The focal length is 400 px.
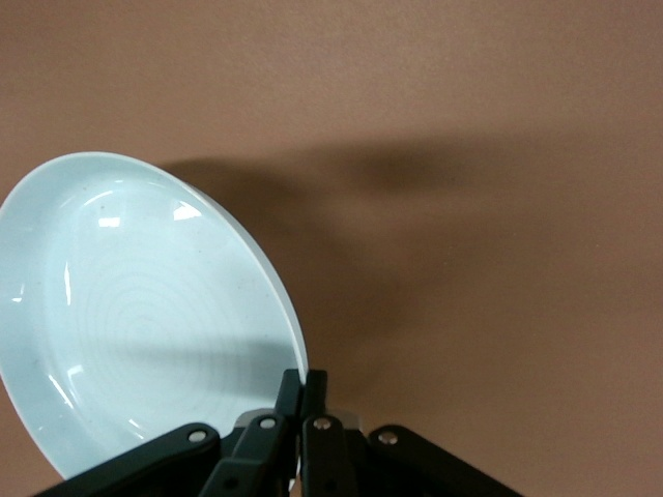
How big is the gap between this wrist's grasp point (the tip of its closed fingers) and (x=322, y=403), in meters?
0.031

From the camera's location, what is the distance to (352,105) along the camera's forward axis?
220mm

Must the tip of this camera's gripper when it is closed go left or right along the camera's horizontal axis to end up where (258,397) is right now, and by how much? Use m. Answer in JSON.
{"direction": "left", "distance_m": 0.024}

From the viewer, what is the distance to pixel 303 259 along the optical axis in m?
0.252

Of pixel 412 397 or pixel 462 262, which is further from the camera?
pixel 412 397

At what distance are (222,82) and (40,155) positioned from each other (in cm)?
12.6

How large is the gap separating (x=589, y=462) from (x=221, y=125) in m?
0.340

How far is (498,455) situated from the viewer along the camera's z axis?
29.1cm

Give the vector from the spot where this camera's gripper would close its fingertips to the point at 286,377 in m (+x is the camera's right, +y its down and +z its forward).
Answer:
(-0.007, -0.012, -0.014)

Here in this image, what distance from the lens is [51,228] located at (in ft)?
0.614

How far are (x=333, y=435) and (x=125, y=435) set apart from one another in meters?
0.149

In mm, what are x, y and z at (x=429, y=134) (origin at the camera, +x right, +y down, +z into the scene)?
(53, -64, 222)

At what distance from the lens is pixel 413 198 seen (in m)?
0.234

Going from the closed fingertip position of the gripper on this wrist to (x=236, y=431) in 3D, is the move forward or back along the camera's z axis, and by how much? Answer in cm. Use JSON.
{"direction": "back", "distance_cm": 4.2}

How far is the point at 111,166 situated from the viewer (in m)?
0.163

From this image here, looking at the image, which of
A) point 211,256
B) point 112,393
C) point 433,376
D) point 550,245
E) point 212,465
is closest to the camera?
point 212,465

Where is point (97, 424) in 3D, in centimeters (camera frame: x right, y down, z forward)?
(-12.4, 9.2, 20.9)

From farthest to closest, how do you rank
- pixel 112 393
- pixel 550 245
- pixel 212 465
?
1. pixel 550 245
2. pixel 112 393
3. pixel 212 465

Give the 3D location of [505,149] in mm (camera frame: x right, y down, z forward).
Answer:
(95, -56, 221)

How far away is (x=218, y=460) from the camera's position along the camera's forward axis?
0.109 m

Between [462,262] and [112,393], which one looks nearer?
[112,393]

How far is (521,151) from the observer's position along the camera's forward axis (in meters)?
0.221

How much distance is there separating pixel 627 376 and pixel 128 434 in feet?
0.999

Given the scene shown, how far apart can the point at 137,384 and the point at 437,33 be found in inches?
9.31

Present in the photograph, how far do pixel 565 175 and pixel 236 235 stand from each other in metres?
0.185

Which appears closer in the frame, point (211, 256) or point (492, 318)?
point (211, 256)

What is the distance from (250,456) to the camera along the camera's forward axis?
10.3cm
